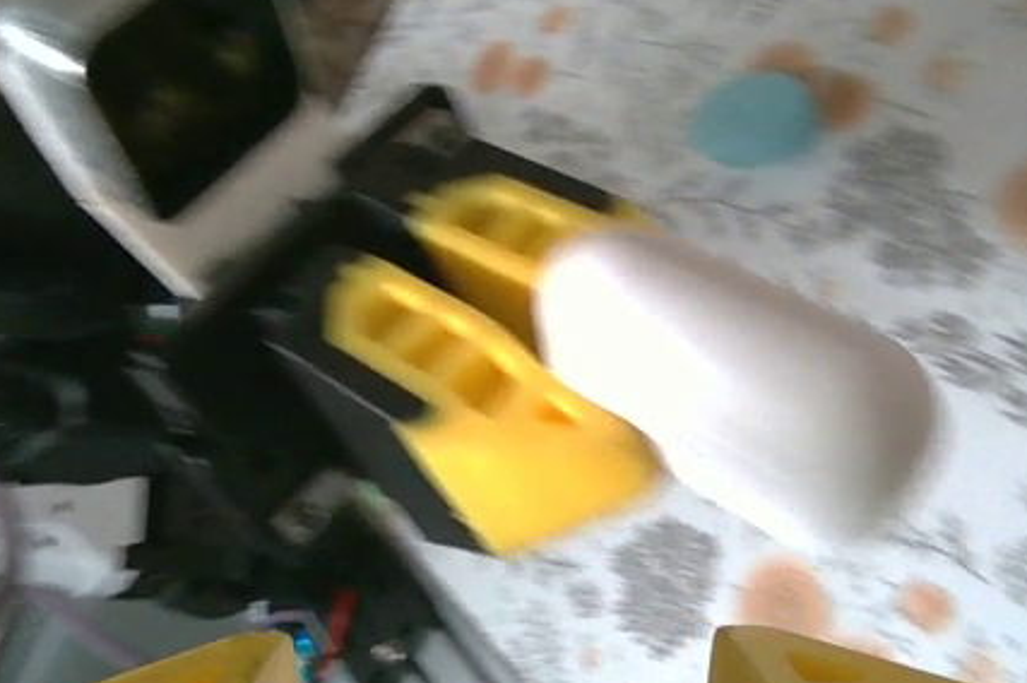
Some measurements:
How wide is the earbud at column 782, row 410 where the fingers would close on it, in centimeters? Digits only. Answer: 3.1
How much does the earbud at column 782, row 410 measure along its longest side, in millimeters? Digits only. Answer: 59
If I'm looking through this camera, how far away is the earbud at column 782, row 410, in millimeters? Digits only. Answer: 122
